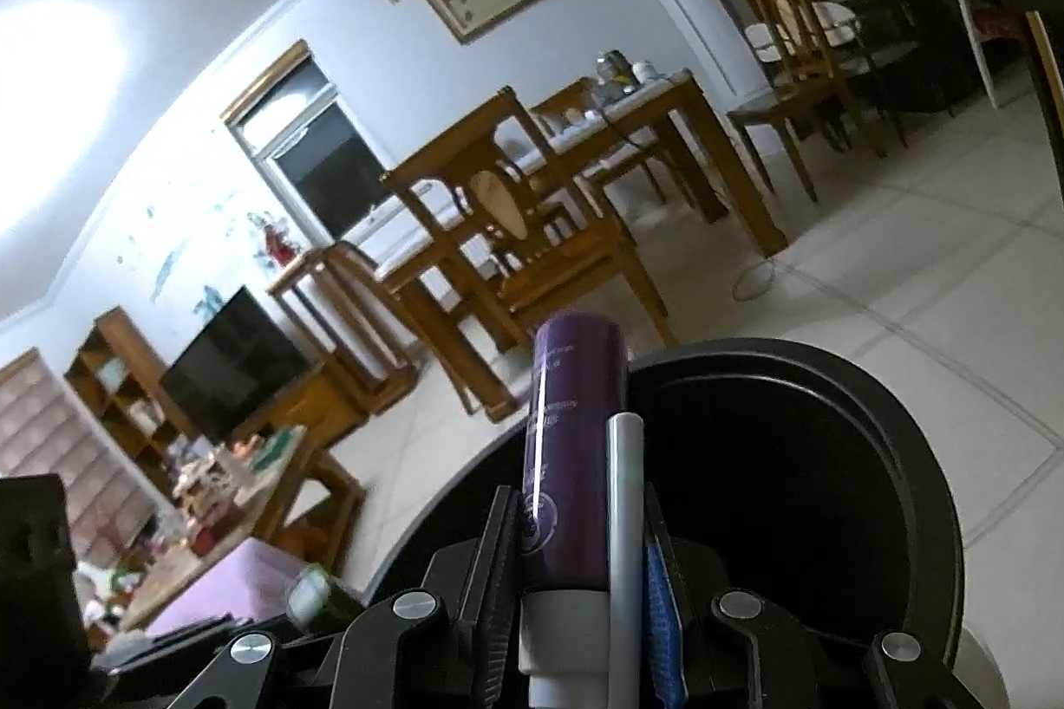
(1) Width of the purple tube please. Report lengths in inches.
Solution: 0.7 inches
